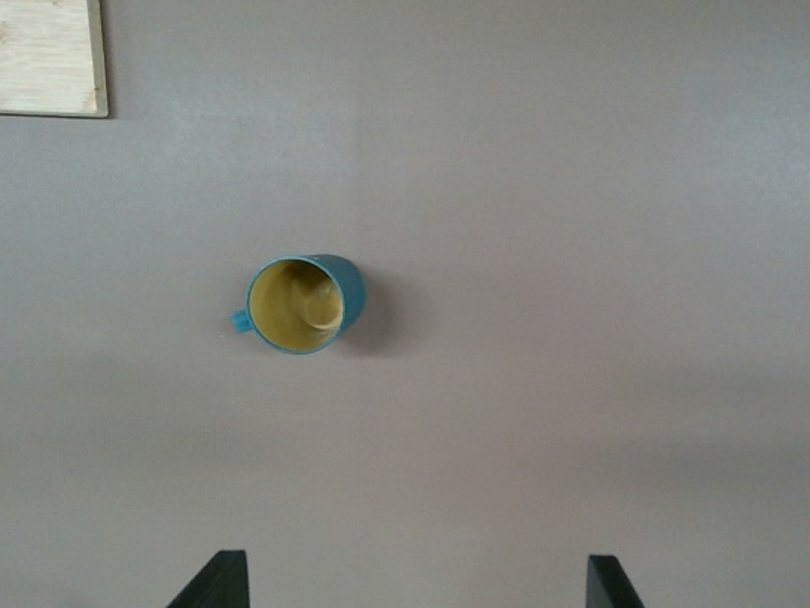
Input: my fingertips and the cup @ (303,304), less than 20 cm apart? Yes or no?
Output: no
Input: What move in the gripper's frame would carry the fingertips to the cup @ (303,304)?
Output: left: 14.1 cm, up: 6.4 cm, forward: 41.5 cm
